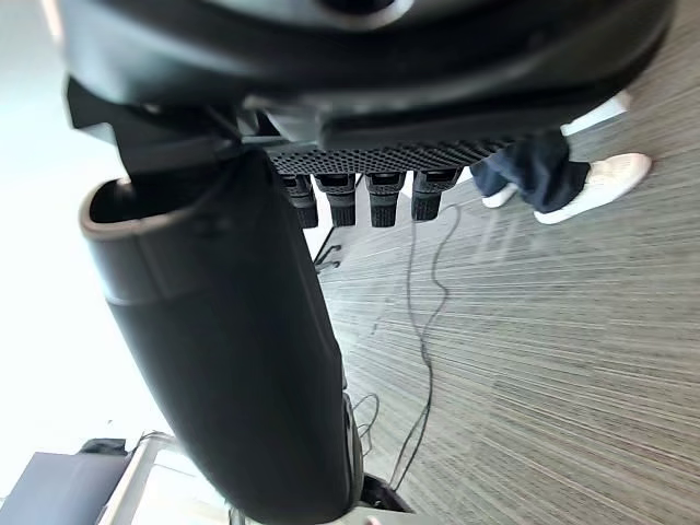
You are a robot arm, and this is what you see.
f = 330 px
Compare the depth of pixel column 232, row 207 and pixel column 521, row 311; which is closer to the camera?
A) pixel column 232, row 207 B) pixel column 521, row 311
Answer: A)
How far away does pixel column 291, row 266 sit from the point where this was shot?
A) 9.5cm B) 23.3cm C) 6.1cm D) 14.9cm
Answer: C)
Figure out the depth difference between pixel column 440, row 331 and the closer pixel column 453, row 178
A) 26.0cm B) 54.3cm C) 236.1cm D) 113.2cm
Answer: D)
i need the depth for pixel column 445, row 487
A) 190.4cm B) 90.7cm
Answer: B)
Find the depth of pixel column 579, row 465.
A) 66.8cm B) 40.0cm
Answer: A)
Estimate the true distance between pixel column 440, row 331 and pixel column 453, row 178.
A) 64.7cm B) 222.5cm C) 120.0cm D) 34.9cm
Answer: C)
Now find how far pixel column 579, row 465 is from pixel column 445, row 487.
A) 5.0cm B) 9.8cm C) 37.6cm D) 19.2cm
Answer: C)
